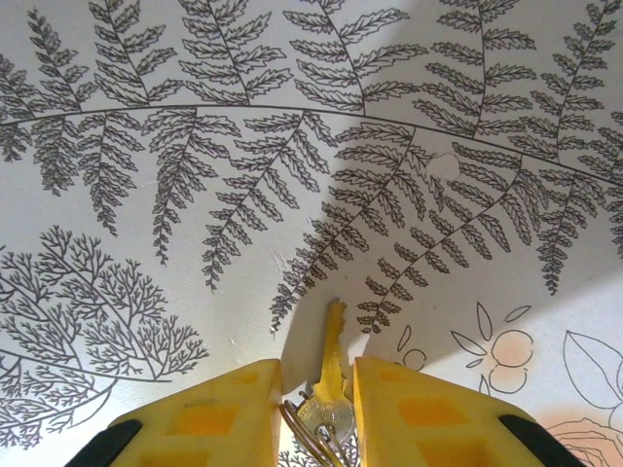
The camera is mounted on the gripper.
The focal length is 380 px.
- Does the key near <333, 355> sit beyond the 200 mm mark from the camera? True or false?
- False.
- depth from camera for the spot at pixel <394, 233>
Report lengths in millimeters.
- About 87 mm.
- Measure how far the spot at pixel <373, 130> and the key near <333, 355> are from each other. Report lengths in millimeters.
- roughly 53 mm
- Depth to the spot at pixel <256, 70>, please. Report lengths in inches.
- The spot at pixel <256, 70> sits about 3.2 in away.
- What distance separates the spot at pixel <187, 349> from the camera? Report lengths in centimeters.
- Approximately 9.2 cm.
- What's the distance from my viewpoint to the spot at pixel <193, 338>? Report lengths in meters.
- 0.091 m from the camera.
